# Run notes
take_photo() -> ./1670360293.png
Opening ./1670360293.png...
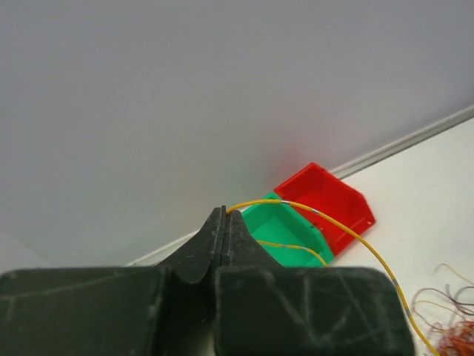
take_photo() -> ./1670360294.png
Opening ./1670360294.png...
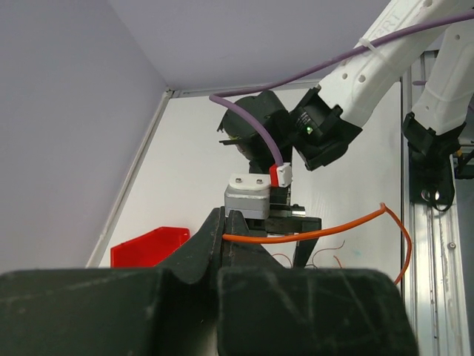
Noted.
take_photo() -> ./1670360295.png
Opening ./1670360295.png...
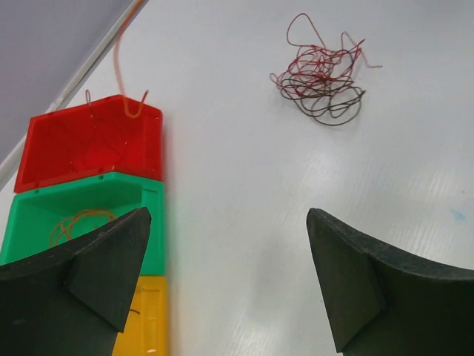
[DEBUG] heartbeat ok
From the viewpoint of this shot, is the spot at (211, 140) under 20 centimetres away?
no
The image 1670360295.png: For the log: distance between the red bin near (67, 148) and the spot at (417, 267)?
49.0 centimetres
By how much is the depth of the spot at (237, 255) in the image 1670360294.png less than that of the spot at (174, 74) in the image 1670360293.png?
34.4 centimetres
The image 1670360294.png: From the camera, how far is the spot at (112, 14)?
80.7 centimetres
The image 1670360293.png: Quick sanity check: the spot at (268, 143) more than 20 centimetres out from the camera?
yes
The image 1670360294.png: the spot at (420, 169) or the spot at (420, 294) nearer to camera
the spot at (420, 294)
